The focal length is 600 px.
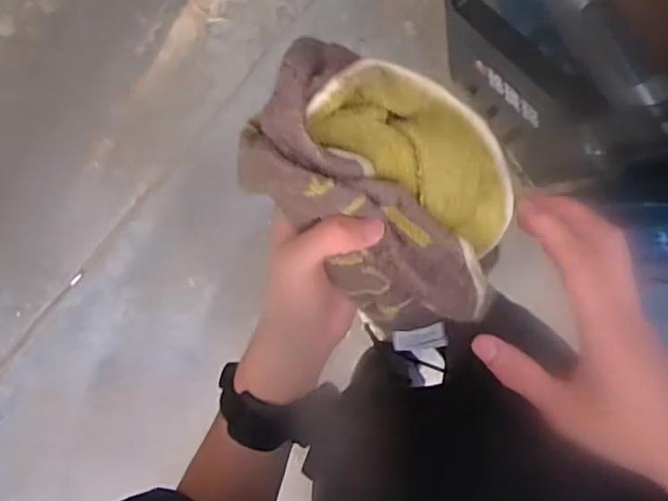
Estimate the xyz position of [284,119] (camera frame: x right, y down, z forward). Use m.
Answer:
(-0.023, -0.060, 0.278)

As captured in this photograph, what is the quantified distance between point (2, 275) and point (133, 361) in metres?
0.375

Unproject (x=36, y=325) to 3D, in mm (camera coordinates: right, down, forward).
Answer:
(-718, 181, 1435)

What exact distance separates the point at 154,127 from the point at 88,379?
0.649 m

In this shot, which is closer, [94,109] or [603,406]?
[603,406]

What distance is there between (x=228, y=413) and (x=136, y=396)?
1.282 meters

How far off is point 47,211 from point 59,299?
217mm

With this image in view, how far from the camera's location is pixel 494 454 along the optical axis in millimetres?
461

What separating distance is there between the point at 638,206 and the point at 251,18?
1098 millimetres

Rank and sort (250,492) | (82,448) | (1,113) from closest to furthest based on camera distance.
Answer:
1. (250,492)
2. (1,113)
3. (82,448)

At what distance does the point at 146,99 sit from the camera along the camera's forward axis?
1.449 m

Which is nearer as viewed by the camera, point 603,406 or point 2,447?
point 603,406

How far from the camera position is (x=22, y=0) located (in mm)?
1391

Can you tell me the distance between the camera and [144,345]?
1529mm

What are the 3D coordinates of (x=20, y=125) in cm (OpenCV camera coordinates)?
(-72.9, -29.1, 137.0)

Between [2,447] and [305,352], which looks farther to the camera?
[2,447]

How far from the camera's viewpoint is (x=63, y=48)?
1.367m

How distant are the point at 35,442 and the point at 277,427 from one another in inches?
54.36

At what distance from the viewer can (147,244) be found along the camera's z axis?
146.9 cm

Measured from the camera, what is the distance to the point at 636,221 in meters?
0.639

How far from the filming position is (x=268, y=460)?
1.384ft

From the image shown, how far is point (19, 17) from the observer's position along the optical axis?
4.574 ft

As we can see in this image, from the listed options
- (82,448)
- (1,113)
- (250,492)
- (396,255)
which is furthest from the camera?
(82,448)
